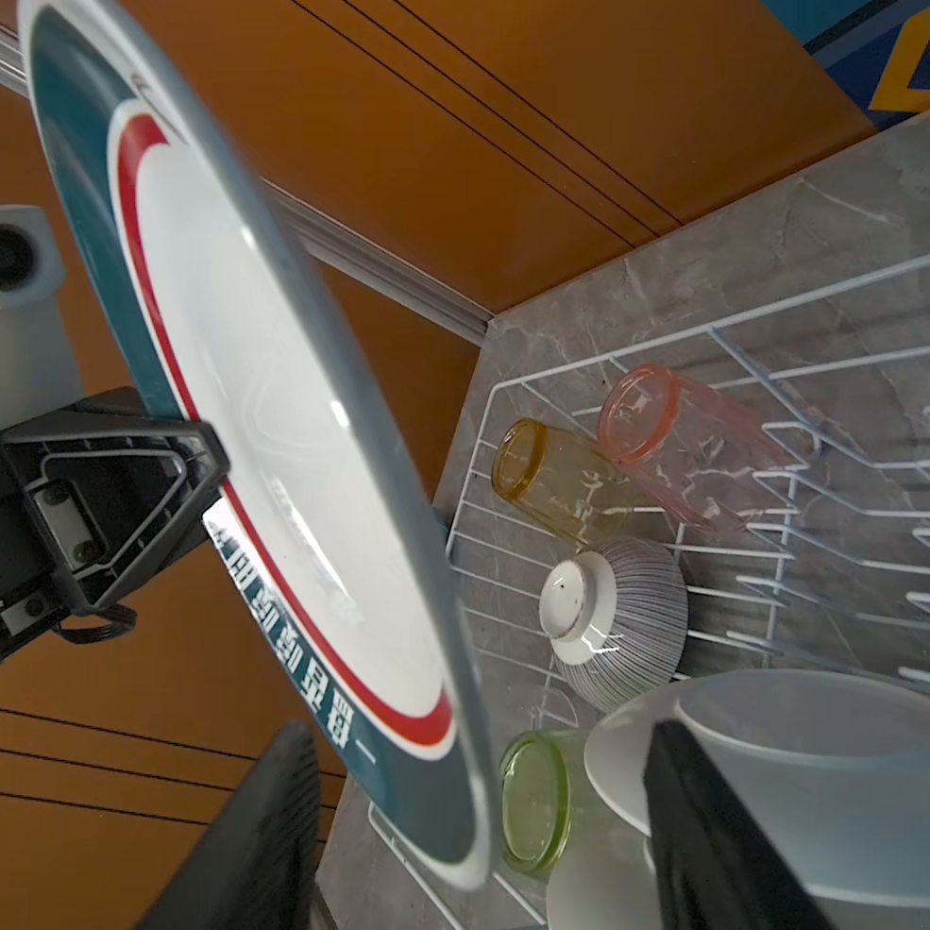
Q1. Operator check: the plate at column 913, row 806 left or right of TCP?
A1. right

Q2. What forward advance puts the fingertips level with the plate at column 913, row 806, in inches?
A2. 2.1

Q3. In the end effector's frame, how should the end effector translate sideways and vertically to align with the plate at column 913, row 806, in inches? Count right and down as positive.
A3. (5.0, 4.0)

